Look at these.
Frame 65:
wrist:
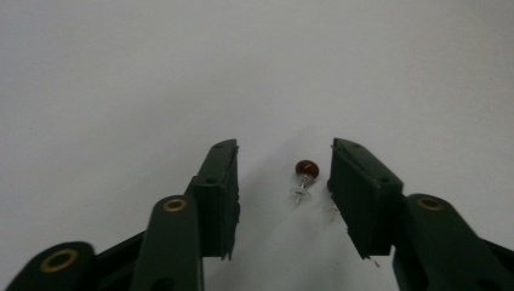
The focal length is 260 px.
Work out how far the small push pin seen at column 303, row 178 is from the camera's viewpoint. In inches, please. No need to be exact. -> 5
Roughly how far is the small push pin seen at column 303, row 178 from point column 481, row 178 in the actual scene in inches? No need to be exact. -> 4
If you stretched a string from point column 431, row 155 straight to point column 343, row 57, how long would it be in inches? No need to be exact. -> 3
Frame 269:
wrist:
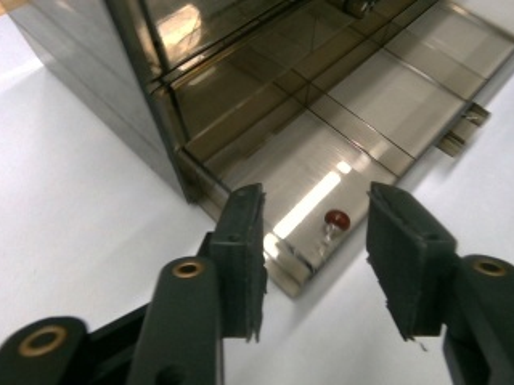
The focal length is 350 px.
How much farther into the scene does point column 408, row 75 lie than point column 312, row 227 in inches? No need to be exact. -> 2
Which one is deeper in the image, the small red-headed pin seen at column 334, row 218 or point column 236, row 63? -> small red-headed pin seen at column 334, row 218
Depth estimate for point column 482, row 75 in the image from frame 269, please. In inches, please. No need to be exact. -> 8
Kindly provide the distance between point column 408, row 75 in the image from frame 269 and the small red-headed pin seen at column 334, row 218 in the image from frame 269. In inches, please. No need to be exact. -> 4
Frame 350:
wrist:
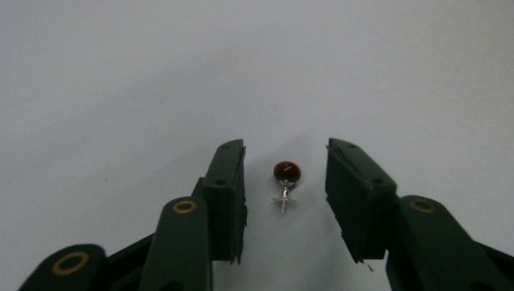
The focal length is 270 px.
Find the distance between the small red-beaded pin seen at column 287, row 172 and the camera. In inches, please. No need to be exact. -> 4
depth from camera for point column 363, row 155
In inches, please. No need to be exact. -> 3
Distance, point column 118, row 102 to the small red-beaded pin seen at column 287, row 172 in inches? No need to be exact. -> 4
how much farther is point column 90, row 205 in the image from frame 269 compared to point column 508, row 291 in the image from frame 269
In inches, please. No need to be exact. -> 4
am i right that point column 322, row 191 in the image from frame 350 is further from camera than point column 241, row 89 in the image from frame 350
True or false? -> false
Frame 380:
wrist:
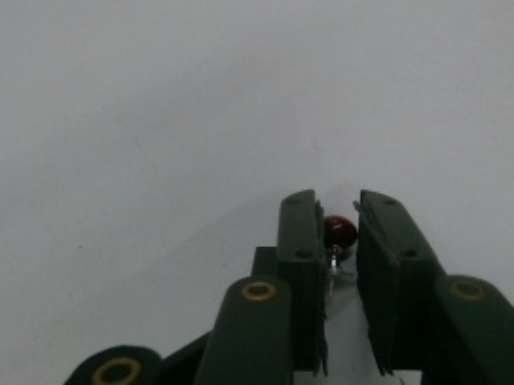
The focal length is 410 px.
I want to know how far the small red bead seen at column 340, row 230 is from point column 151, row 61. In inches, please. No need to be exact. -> 4
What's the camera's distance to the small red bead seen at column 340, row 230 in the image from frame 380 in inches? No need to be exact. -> 4
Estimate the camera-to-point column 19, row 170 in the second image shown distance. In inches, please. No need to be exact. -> 7
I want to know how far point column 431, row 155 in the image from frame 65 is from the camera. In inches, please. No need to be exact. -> 5
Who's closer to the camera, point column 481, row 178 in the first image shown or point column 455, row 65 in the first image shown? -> point column 481, row 178 in the first image shown
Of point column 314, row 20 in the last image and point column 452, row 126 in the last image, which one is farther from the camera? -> point column 314, row 20 in the last image
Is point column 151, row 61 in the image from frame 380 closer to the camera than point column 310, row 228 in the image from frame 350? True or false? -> false
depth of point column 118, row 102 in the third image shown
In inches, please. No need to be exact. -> 5
